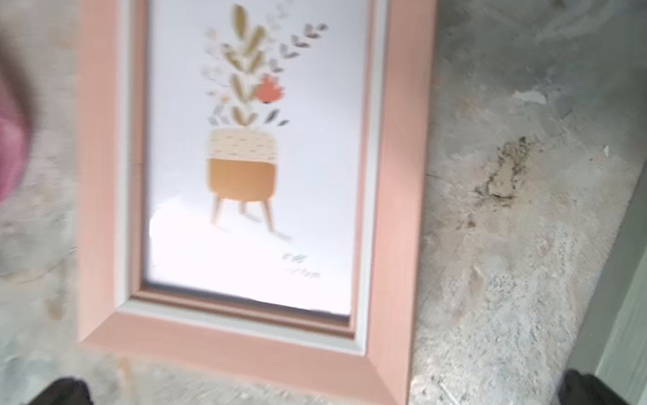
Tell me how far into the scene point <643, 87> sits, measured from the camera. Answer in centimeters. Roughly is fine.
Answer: around 17 cm
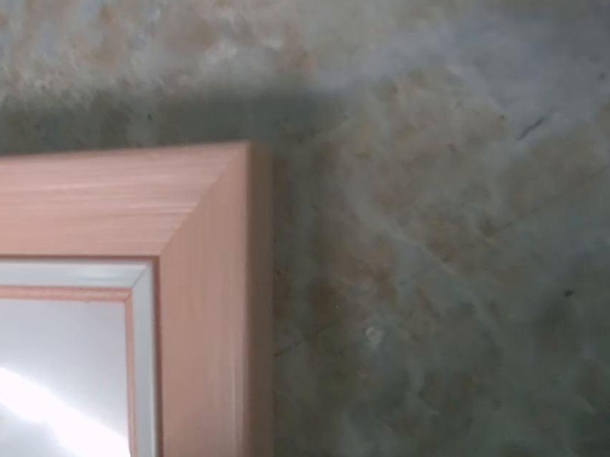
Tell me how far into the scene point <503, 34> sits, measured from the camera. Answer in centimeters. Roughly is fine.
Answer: around 9 cm
